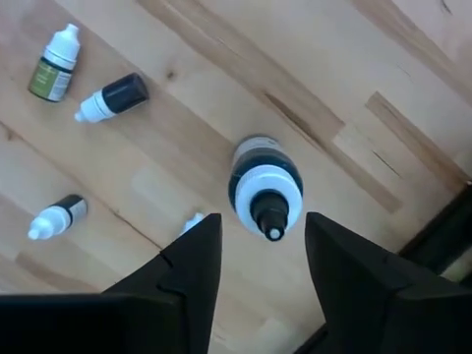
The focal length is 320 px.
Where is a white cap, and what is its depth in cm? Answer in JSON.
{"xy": [61, 49], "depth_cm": 19.0}
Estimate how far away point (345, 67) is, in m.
0.202
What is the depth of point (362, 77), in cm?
20.4
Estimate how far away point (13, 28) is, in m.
0.201
